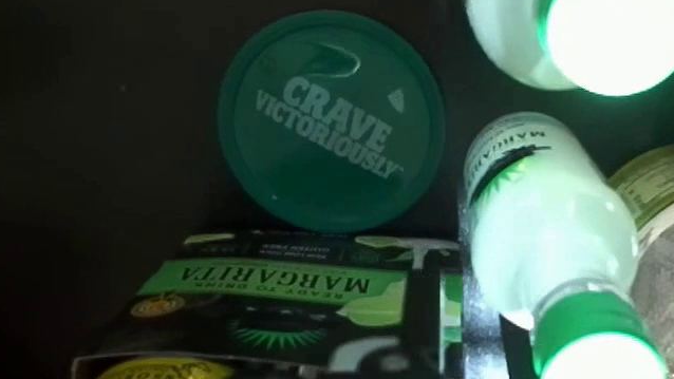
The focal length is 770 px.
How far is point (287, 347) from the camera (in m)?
0.23
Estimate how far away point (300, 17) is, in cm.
28.8
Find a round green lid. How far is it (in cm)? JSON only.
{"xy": [331, 116], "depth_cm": 30.1}
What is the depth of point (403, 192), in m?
0.31
